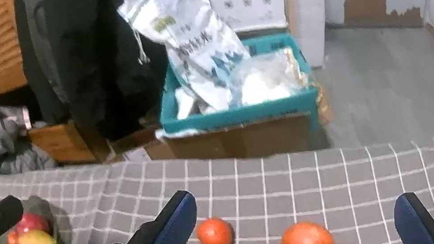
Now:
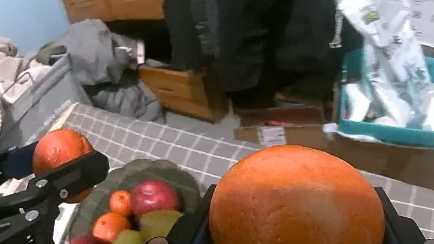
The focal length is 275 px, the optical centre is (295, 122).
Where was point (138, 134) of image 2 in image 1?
[21, 184]
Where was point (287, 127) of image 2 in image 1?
[146, 146]
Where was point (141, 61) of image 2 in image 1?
[28, 126]
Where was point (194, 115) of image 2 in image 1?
[82, 161]
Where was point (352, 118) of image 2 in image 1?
[176, 118]
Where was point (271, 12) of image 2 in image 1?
[95, 49]
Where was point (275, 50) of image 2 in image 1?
[114, 81]
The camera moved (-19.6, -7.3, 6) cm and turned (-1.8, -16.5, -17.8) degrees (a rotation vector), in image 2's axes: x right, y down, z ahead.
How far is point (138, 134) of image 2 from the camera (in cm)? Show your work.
Same point in image 1: (21, 184)
Lens distortion: too large to triangulate
Estimated depth ≈ 47.2 cm
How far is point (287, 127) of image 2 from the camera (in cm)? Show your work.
Same point in image 1: (146, 146)
Lens distortion: too large to triangulate
Estimated depth ≈ 78.4 cm
